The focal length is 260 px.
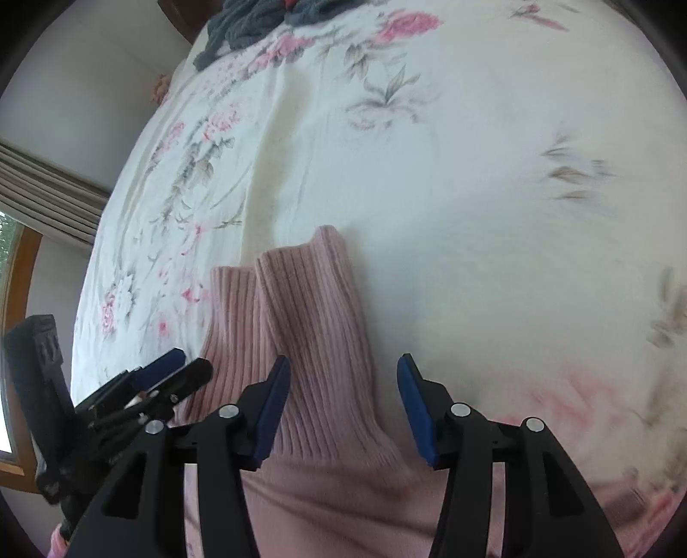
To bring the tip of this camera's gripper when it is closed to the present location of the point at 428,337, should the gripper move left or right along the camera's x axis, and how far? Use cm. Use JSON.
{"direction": "right", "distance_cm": 4.2}

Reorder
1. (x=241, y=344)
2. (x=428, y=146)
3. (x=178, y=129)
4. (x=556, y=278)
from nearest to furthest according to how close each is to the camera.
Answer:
(x=556, y=278) < (x=428, y=146) < (x=241, y=344) < (x=178, y=129)

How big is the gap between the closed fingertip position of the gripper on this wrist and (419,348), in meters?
0.038

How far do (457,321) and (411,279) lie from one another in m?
0.035

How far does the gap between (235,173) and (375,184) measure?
0.180 meters

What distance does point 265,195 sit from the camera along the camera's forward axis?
0.727 feet

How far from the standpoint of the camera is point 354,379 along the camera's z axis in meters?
0.137

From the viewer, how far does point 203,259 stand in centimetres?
24.1

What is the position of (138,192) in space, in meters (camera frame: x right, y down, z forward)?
(-0.457, -0.217, 0.418)

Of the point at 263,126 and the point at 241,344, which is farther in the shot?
the point at 263,126

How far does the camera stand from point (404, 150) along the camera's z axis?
6.46 inches

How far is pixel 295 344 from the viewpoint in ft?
0.521

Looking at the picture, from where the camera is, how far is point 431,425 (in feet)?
0.234

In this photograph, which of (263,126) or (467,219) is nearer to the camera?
(467,219)

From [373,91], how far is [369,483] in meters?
0.309

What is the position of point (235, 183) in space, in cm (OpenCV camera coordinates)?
(-11.9, -11.6, 25.1)

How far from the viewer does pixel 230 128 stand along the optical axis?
29.6cm

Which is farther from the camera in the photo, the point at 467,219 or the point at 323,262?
the point at 323,262

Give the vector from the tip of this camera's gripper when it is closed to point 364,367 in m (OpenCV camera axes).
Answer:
(0.009, 0.005, 0.008)

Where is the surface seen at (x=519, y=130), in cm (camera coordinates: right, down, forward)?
(11.2, -10.3, 11.8)

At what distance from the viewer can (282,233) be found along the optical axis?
7.99 inches

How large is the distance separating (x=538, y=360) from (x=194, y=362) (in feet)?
0.658

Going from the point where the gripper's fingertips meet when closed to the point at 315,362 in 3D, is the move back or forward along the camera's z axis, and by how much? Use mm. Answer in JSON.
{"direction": "forward", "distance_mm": 24}

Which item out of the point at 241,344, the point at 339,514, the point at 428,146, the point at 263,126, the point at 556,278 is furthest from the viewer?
the point at 263,126

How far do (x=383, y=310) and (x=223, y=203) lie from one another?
0.702ft

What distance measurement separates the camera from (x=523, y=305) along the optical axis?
0.106 metres
